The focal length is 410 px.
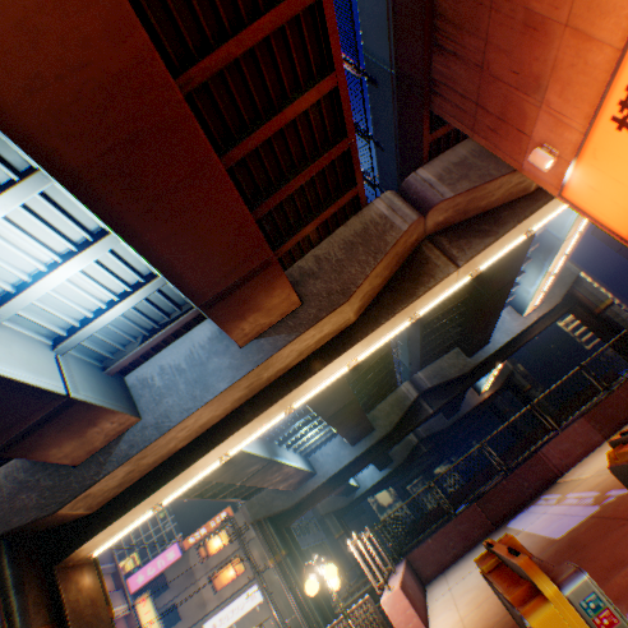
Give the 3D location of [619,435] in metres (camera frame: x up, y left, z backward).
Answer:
(-1.22, -3.07, -4.11)

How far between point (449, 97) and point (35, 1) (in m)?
8.34

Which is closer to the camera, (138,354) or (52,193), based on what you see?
(52,193)

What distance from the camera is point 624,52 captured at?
18.5ft

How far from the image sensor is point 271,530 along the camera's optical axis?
3023 cm

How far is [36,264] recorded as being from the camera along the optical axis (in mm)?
7933

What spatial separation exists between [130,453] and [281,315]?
5384 millimetres

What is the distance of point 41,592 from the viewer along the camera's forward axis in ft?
36.0

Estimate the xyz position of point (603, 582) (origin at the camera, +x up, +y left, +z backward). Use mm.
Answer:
(-3218, -3463, -4926)

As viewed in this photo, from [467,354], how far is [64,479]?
27.3 meters

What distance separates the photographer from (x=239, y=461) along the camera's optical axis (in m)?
18.7

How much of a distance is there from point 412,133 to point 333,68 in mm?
4324

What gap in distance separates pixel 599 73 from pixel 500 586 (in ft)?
24.0

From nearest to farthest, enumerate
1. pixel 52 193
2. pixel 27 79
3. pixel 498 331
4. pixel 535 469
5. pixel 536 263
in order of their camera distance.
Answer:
pixel 27 79
pixel 52 193
pixel 535 469
pixel 536 263
pixel 498 331

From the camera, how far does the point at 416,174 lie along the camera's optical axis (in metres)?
12.5

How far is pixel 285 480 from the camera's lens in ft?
88.0

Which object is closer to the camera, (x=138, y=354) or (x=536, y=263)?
(x=138, y=354)

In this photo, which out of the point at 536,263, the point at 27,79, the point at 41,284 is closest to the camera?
the point at 27,79

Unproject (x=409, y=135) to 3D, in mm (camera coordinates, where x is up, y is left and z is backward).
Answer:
(5391, -2873, -12284)

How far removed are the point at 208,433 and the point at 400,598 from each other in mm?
6542

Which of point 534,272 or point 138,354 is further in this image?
point 534,272

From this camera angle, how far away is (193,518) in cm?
7045

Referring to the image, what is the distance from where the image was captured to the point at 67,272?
321 inches
